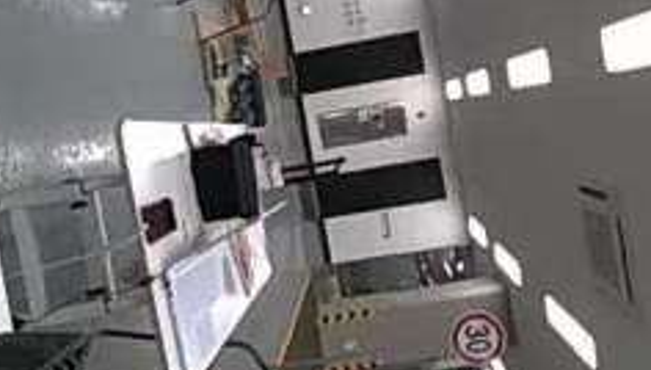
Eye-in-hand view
### Now determine: the spot at (186, 186) or the spot at (619, 296), which is farther from the camera?
Options: the spot at (619, 296) | the spot at (186, 186)
the spot at (619, 296)

### Give me the range from the camera to the spot at (401, 56).
Options: 20.5 m | 9.4 m | 44.9 m
9.4 m

### Report the depth value at the spot at (108, 230).
Options: 1.3 m | 4.7 m | 2.5 m | 9.0 m
2.5 m

### What is the Euclidean distance between the spot at (619, 296) and the spot at (401, 56)?
Options: 5.9 m | 1.9 m | 3.4 m
5.9 m

### Could you check if the spot at (514, 12) is closer to the camera than 10 m?
Options: Yes | No
Yes

